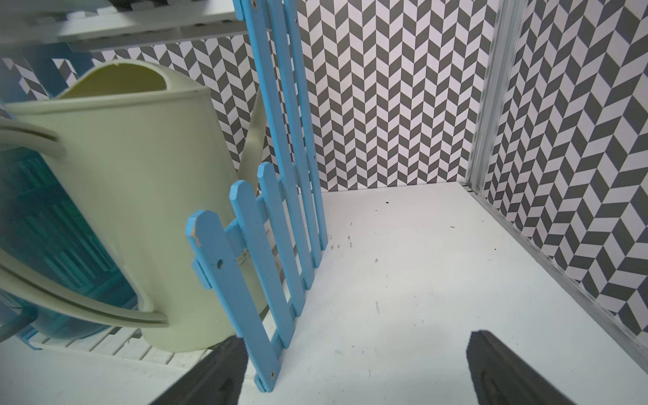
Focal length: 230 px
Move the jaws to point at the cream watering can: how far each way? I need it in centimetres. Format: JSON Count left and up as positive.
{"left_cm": 13.2, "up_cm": 6.1}

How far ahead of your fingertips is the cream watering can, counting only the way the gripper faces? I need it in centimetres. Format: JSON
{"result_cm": 7.9}

